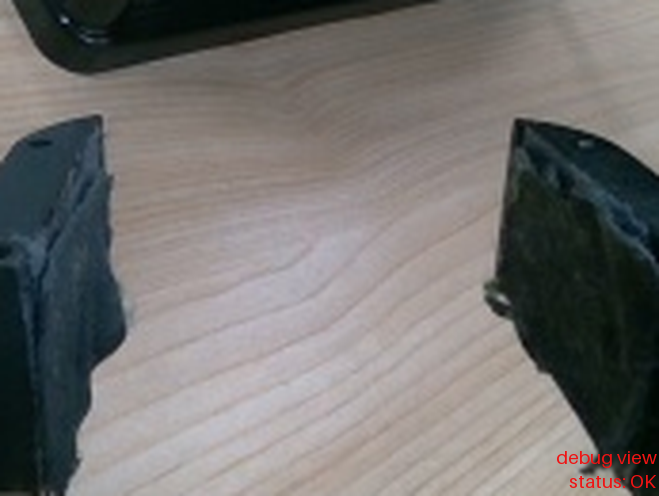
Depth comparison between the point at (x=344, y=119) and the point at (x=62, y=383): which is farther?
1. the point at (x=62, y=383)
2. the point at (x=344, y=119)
2
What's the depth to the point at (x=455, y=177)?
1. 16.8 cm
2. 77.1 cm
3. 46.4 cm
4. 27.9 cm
4
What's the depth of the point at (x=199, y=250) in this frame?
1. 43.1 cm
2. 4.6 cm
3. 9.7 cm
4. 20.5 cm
4
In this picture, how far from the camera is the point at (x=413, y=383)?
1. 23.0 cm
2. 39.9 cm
1
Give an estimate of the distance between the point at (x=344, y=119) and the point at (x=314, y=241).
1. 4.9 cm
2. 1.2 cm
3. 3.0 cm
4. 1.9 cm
1
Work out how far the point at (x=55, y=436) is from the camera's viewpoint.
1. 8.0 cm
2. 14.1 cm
1
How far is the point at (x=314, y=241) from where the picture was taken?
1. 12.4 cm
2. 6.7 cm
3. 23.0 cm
3
